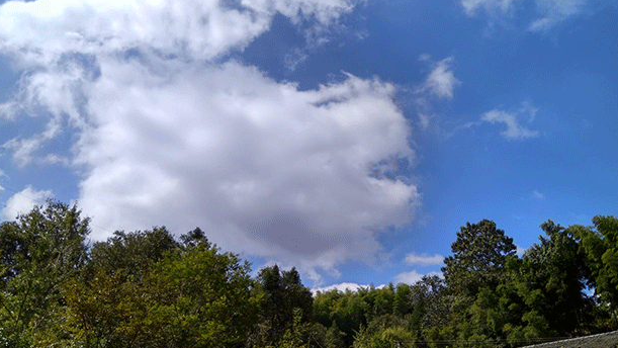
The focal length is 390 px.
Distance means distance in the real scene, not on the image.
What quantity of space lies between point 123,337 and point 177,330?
4.66 feet

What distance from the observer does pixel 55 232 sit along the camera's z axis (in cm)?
1559

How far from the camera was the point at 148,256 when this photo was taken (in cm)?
2949

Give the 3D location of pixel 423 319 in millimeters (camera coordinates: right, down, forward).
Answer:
(12915, 16404, 43913)

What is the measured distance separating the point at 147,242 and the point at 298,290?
14.4m

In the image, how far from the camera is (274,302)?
35.9 m

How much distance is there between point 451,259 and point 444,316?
348 inches

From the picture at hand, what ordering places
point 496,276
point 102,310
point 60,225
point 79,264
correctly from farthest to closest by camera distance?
point 496,276 > point 79,264 > point 60,225 > point 102,310

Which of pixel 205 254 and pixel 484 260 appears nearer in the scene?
pixel 205 254

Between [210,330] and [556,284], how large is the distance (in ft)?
112

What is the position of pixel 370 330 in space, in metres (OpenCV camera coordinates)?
(8.83, 22.38, 55.67)

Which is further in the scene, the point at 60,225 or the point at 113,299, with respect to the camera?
the point at 60,225

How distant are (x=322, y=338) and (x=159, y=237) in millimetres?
22878

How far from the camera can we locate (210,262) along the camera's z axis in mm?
11134

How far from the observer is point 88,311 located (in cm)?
852

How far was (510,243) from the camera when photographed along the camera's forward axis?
44700 millimetres

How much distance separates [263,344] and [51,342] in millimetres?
6148

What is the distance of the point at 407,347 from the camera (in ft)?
126

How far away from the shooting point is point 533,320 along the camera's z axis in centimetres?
3187

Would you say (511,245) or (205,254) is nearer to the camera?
(205,254)

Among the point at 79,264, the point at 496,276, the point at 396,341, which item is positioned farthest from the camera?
the point at 496,276

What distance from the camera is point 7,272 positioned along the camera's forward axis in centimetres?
3430

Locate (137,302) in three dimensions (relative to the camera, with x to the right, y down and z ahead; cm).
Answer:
(-415, 311, 937)
